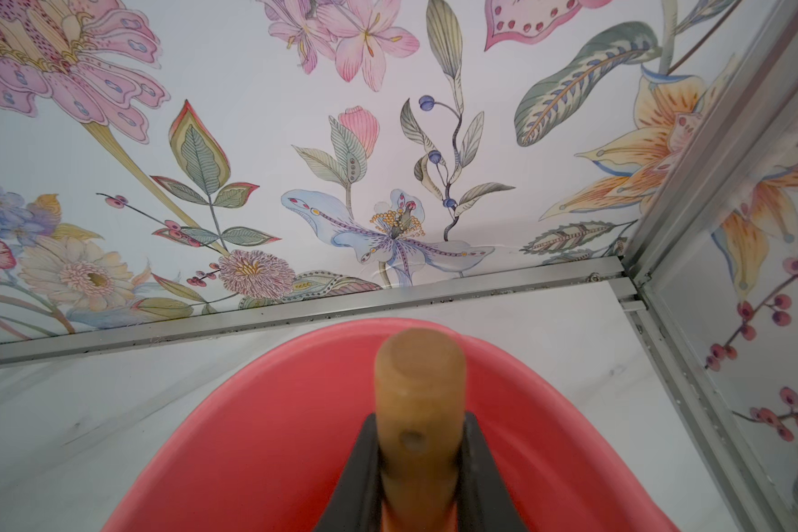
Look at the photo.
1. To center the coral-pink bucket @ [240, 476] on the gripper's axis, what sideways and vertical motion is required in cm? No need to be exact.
9 centimetres left, 7 centimetres down.
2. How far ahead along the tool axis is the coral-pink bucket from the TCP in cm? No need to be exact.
3 centimetres.
